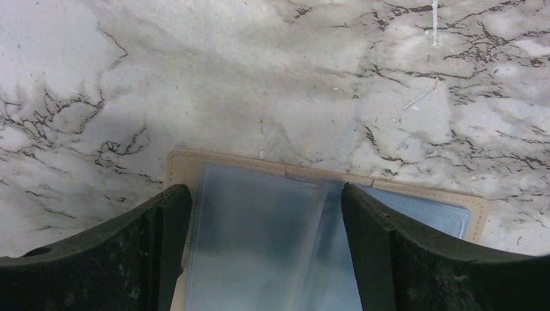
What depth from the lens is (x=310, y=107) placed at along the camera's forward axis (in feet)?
0.476

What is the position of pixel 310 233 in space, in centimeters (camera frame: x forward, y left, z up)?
(16.1, -1.8, -4.0)

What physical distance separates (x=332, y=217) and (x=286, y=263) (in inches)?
1.40

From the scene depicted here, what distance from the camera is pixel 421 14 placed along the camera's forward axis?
0.430ft

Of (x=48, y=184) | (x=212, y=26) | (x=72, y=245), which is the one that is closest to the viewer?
(x=72, y=245)

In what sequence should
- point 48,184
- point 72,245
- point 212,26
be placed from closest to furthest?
1. point 72,245
2. point 212,26
3. point 48,184

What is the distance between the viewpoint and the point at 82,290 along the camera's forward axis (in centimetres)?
6.8

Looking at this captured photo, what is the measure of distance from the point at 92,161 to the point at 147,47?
6.6cm

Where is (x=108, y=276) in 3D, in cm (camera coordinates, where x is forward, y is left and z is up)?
(7.8, 4.2, -3.1)

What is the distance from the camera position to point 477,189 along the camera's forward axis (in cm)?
15.0

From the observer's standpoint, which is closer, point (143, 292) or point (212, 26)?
point (143, 292)

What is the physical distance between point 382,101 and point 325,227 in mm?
68

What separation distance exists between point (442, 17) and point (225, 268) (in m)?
0.161

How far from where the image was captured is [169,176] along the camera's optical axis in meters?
0.160

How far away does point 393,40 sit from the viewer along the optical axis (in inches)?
5.30

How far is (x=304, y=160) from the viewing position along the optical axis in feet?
0.501

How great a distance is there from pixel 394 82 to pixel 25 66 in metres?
0.176

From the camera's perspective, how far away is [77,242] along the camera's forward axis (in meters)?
0.081

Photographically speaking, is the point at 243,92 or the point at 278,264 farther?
the point at 278,264

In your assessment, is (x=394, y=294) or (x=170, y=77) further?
(x=170, y=77)

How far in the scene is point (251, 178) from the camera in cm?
15.6

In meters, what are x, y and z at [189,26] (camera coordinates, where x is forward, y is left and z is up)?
(0.139, 0.039, 0.058)

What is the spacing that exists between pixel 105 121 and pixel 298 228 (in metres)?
0.111
